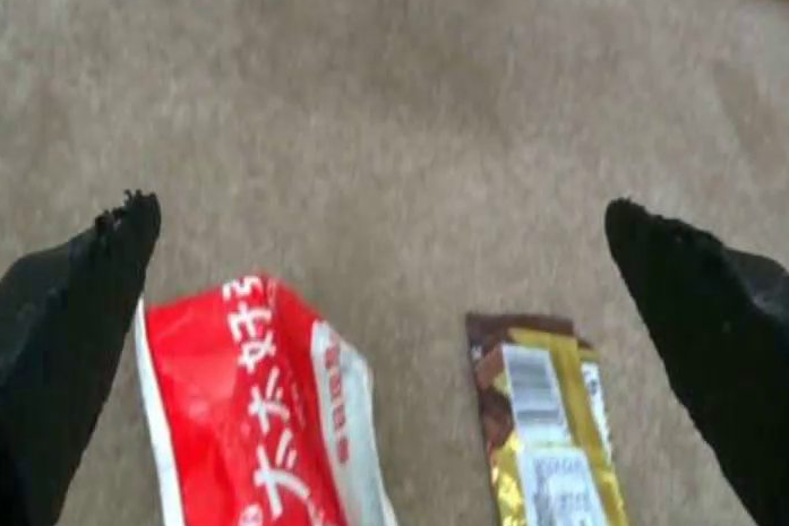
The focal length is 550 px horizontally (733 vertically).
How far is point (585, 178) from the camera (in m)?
0.359
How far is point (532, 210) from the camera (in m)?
0.335
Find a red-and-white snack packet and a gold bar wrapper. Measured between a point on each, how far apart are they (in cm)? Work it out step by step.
Red-and-white snack packet: pixel (255, 388), depth ≈ 22.3 cm
Gold bar wrapper: pixel (552, 473), depth ≈ 24.9 cm
Offset in the image plane ≈ 13.5 cm
Depth offset = 24.9 − 22.3 = 2.6 cm
Straight-line distance = √(offset in the image plane² + depth offset²) = √(13.5² + 2.6²) = 13.7 cm
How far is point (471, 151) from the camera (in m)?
0.342
